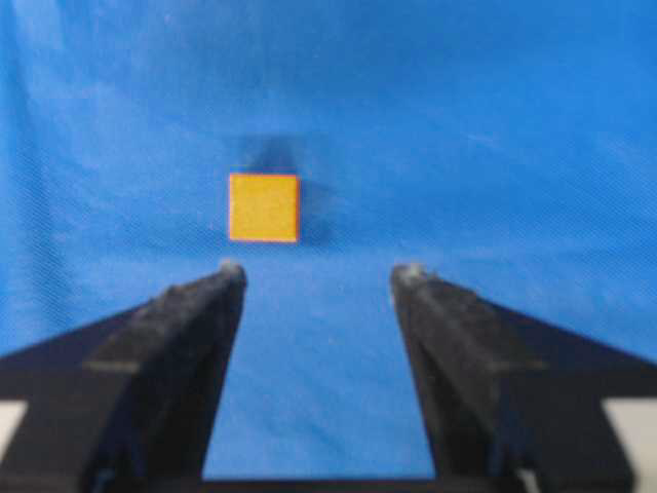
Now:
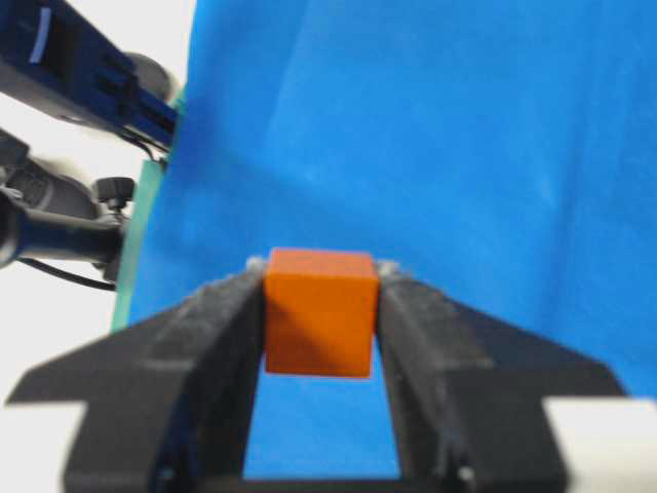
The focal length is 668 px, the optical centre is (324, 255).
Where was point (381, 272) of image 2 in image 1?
moved
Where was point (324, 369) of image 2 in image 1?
moved
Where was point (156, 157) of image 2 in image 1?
out of view
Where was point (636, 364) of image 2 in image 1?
[163, 246]
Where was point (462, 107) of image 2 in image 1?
out of view
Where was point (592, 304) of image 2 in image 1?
[88, 190]
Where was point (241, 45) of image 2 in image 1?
out of view
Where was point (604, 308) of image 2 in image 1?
[103, 191]
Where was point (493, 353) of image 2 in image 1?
on the gripper
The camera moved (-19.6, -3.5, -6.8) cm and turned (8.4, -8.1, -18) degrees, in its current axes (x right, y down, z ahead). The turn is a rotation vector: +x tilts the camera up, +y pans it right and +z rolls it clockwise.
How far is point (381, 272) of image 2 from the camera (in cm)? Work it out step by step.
Same point in image 1: it moved, so can't triangulate
Estimated depth: about 15.1 cm
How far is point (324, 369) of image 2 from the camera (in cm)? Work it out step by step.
Same point in image 1: it moved, so can't triangulate
Estimated depth: about 15.3 cm
